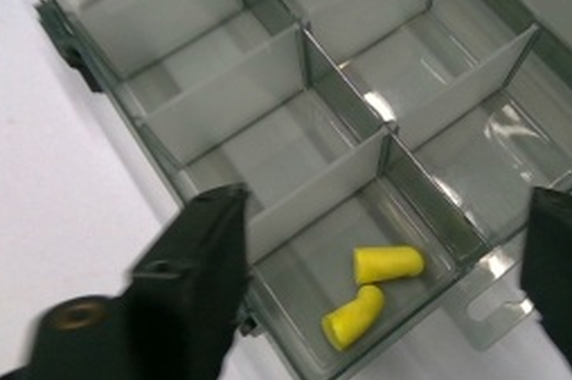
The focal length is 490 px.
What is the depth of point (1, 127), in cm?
20.2
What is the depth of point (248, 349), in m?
0.172
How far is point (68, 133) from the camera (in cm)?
20.0
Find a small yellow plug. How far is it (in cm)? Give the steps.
Location: (345, 322)
Edge pixels: (327, 338), (382, 296)
Apparent size = sqrt((382 - 327)**2 + (338 - 296)**2) = 69 px
Real size ~ 2.3 cm
Distance from the camera = focal length * real size / apparent size = 490 * 2.3 / 69 = 16.3 cm
